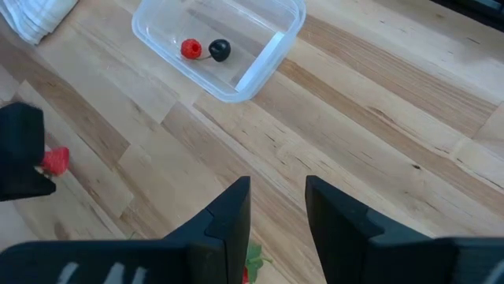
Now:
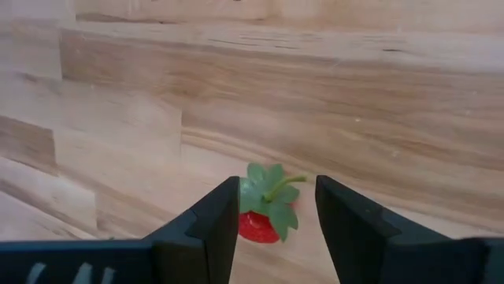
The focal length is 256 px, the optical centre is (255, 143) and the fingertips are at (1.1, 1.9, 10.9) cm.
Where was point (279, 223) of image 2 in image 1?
[250, 276]
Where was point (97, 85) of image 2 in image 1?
[180, 142]
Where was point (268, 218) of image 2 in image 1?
[246, 272]
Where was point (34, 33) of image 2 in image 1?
[159, 89]
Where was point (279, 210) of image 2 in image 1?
[252, 269]
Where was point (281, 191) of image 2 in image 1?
[257, 261]
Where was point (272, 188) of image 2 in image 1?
[254, 258]
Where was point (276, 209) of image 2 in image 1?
[251, 268]
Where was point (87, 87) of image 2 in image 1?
[173, 139]
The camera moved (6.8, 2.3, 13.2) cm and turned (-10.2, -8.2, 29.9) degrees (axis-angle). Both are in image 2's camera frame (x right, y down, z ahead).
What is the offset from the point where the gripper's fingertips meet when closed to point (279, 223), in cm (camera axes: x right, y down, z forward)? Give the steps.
Same point in image 1: (250, 276)
Lens distortion: small
With the camera's turn undone = (250, 276) rotated by (10.2, 8.2, -29.9) degrees = (337, 203)
Parallax in x = 337 - 279 = 58 px
Pixels from centre = 337 - 255 = 82 px
Depth = (focal length * move right - pixels from centre * move ahead) / parallax = (256 * 6.8 - 82 * 13.2) / 58 = (1740.8 - 1082.4) / 58 = 658.4 / 58 = 11.4 cm
Right of the camera = (x - centre x) * depth / focal length = (279 - 255) * 11.4 / 256 = 1.1 cm
Down from the camera = (y - centre y) * depth / focal length = (223 - 143) * 11.4 / 256 = 3.6 cm
From the fingertips = (right, down, depth) - fingertips = (1.1, 3.6, 11.4) - (1.1, 1.9, 10.9) = (0.0, 1.7, 0.5) cm
Between the fingers? maybe
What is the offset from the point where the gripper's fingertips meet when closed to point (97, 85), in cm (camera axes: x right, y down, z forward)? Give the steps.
Same point in image 1: (180, 142)
Lens distortion: small
With the camera's turn undone = (180, 142) rotated by (10.2, 8.2, -29.9) degrees = (214, 126)
Parallax in x = 214 - 97 = 117 px
Pixels from centre = 214 - 255 = -41 px
Depth = (focal length * move right - pixels from centre * move ahead) / parallax = (256 * 6.8 - (-41) * 13.2) / 117 = (1740.8 - (-541.2)) / 117 = 2282 / 117 = 19.5 cm
Right of the camera ≈ -12.2 cm
Down from the camera ≈ -4.4 cm
From the fingertips = (right, down, depth) - fingertips = (-12.2, -4.4, 19.5) - (1.1, 1.9, 10.9) = (-13.3, -6.3, 8.6) cm
Between the fingers? no
